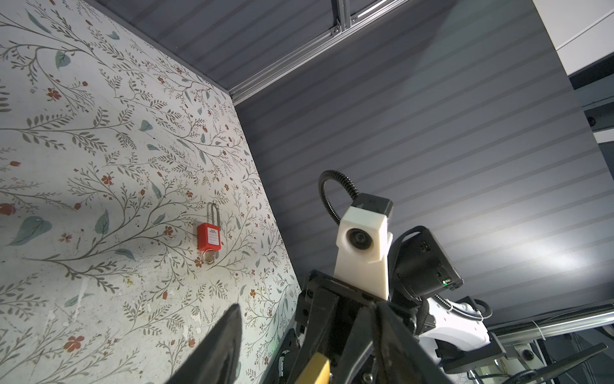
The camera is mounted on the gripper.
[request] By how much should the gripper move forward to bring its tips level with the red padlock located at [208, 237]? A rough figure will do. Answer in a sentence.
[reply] That'd be 27cm.
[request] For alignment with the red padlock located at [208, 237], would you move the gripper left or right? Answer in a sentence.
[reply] I'd say left.
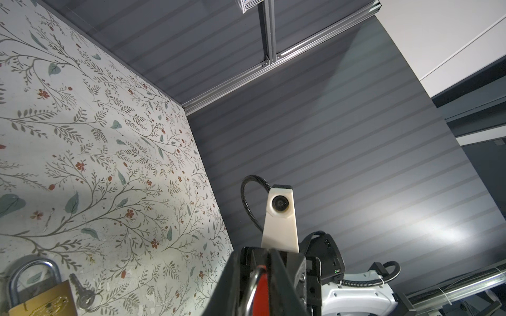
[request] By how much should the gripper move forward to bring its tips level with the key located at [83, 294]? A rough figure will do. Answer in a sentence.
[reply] That'd be 7cm.
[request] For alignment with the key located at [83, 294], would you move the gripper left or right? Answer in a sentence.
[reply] I'd say left.
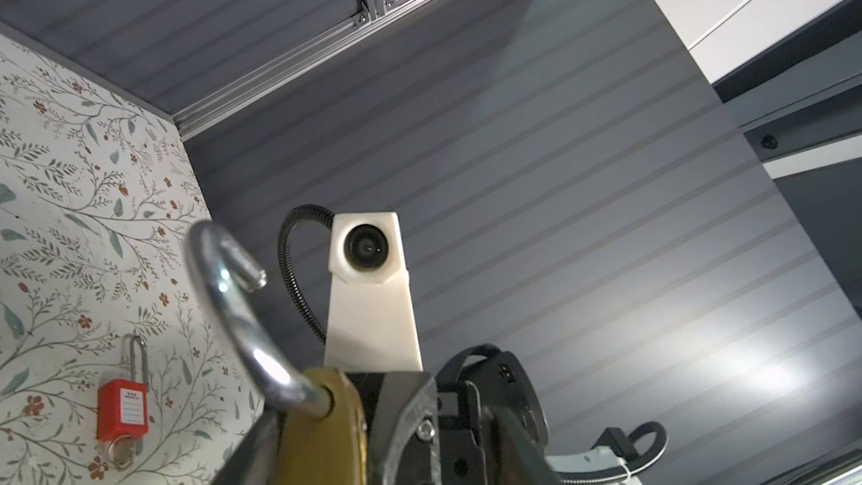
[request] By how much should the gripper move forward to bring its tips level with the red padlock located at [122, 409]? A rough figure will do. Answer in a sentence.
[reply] That'd be 20cm.
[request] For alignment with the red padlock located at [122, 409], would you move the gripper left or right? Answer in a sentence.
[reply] I'd say left.
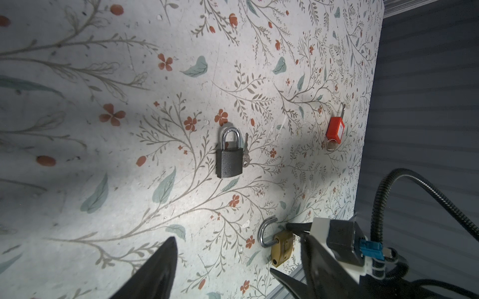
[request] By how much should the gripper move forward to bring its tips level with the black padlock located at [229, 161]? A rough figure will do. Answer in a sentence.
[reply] That'd be 9cm.
